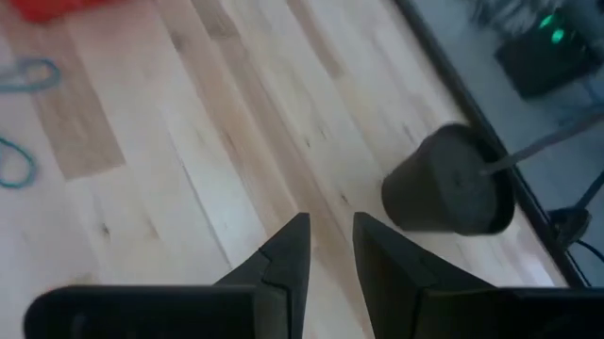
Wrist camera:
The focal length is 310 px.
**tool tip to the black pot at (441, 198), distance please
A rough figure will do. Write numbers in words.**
two hundred eighteen millimetres

